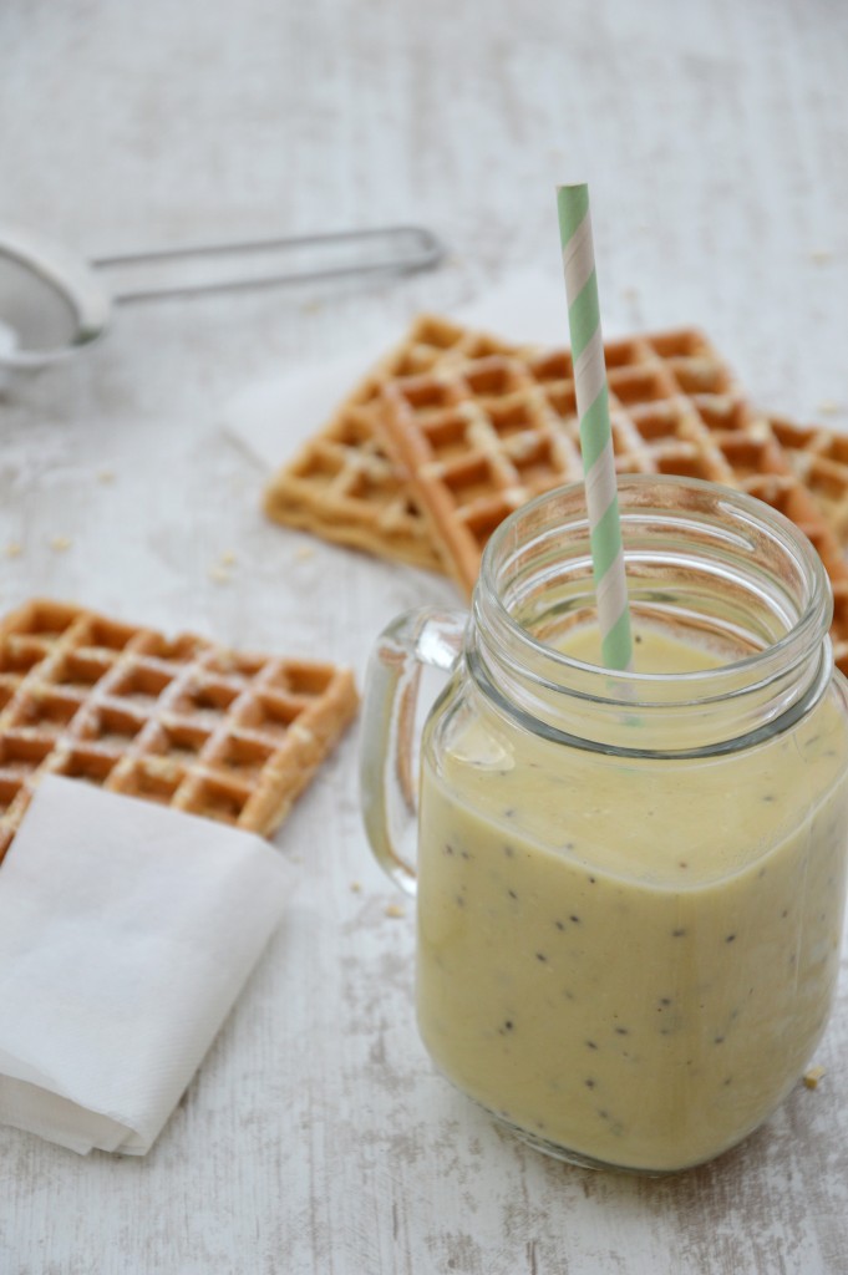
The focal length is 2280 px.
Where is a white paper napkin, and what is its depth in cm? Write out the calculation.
Pixel: (334, 379)
Edge pixels: (227, 430), (564, 293)
Apparent span = √((564 − 227)² + (430 − 293)²) = 364 px
Actual span ≈ 11.6 cm
Depth = focal length × actual span ÷ apparent span = 2280 × 11.6 ÷ 364 = 72.7 cm
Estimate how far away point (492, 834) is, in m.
0.47
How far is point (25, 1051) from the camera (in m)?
0.52
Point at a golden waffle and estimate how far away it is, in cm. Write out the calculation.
Pixel: (361, 463)
Edge pixels: (325, 537), (447, 320)
Apparent span = √((447 − 325)² + (537 − 320)²) = 249 px
Actual span ≈ 7.5 cm
Depth = focal length × actual span ÷ apparent span = 2280 × 7.5 ÷ 249 = 68.7 cm
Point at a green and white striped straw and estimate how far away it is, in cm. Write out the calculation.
Pixel: (594, 426)
Edge pixels: (572, 189), (618, 668)
Apparent span = √((618 − 572)² + (668 − 189)²) = 481 px
Actual span ≈ 9.7 cm
Depth = focal length × actual span ÷ apparent span = 2280 × 9.7 ÷ 481 = 46.0 cm
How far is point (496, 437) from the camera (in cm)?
68.1
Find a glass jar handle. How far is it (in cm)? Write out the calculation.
Pixel: (399, 729)
Edge pixels: (380, 863), (419, 611)
Apparent span = √((419 − 380)² + (863 − 611)²) = 255 px
Actual span ≈ 5.8 cm
Depth = focal length × actual span ÷ apparent span = 2280 × 5.8 ÷ 255 = 51.9 cm
